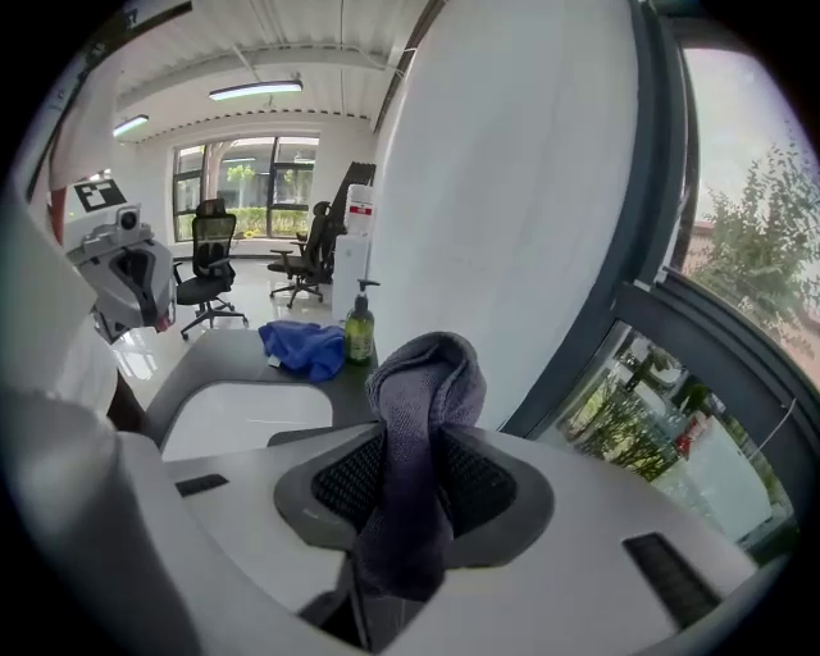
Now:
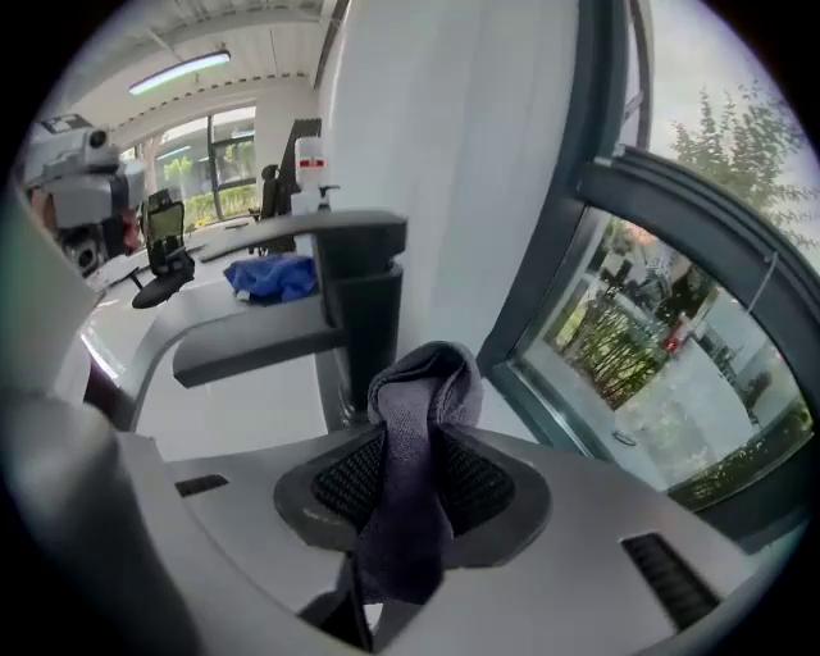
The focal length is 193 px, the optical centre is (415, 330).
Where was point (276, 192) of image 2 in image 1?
[323, 228]
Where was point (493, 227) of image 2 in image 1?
[522, 345]
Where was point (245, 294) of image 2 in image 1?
[276, 360]
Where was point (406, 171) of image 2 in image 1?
[445, 272]
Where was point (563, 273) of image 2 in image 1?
[587, 374]
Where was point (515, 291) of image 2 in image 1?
[536, 391]
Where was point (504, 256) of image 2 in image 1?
[529, 366]
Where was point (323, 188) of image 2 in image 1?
[363, 280]
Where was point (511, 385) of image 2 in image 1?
hidden
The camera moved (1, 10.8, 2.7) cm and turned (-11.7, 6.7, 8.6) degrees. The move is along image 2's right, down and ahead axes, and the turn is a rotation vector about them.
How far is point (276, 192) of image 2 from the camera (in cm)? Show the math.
Same point in image 1: (323, 228)
Lens distortion: too large to triangulate
Depth by eye ≈ 143.9 cm
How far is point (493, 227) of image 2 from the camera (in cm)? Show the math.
Same point in image 1: (522, 345)
Lens distortion: too large to triangulate
Depth by eye ≈ 28.4 cm
